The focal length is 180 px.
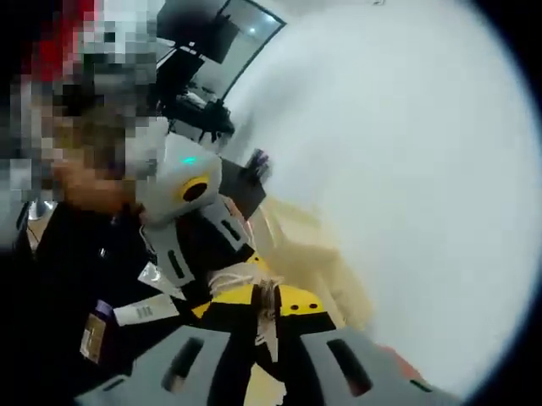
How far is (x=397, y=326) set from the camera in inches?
10.33

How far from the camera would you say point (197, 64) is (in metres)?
0.86

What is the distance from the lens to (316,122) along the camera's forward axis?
672mm

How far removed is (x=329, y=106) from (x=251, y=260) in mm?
693

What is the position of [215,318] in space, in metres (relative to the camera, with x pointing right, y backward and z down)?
(-0.024, -0.066, 0.052)

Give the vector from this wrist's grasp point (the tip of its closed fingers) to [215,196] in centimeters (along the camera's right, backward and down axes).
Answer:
(-6.4, -4.3, -6.2)

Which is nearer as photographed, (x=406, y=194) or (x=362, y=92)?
(x=406, y=194)

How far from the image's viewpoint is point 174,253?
0.446ft

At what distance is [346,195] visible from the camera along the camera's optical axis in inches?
19.42

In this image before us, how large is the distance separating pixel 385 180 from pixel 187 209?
1.535ft

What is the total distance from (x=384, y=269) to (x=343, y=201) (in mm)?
230

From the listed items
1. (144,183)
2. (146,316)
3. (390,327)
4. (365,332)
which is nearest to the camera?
(144,183)

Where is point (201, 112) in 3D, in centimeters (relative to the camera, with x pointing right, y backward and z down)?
(-50.9, -116.8, -68.2)

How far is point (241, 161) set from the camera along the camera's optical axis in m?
1.09

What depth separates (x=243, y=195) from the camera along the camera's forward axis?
0.67 meters

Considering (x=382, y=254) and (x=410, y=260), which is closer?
(x=410, y=260)

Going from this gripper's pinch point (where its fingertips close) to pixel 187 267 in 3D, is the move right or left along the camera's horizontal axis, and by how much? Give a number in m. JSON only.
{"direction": "left", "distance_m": 0.083}

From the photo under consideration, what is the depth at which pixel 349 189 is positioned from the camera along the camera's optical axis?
1.612 ft

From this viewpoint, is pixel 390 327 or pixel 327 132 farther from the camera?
pixel 327 132

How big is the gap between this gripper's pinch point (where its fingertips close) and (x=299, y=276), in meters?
0.31

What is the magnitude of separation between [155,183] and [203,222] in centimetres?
7.5

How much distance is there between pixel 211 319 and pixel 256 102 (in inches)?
55.98

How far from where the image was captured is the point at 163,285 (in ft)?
0.80

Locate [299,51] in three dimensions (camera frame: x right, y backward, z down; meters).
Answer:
(0.227, -0.978, -1.147)

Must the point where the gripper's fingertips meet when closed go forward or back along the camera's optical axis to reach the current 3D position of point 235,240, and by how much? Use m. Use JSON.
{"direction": "forward", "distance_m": 0.052}

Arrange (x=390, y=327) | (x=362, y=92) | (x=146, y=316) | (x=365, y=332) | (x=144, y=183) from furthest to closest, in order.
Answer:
(x=362, y=92)
(x=365, y=332)
(x=390, y=327)
(x=146, y=316)
(x=144, y=183)

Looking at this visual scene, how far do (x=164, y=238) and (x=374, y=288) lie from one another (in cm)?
44.9
